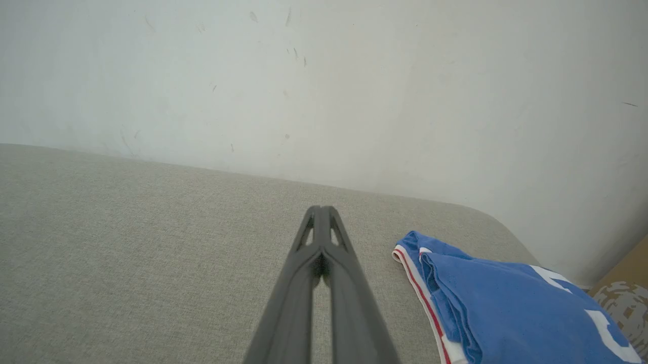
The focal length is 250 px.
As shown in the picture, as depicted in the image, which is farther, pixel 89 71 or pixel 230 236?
pixel 89 71

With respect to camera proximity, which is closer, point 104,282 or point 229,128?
point 104,282

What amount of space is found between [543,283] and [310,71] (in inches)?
18.30

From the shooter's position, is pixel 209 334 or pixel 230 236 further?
pixel 230 236

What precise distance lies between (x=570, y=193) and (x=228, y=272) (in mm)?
734

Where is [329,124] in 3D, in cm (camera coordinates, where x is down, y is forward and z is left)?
(-11.8, 52.2, -1.5)

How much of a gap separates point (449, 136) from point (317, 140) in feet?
0.900

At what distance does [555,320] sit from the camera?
221mm

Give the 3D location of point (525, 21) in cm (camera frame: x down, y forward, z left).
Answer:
(-26.9, 40.1, -34.3)

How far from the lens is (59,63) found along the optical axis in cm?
50.4

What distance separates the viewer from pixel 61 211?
290 millimetres

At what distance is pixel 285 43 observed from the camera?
451mm

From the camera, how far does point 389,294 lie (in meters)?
0.254

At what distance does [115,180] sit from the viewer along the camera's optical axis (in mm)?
373

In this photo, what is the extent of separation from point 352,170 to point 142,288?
1.440 feet

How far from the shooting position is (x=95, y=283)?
0.713ft

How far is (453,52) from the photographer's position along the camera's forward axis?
0.435 meters

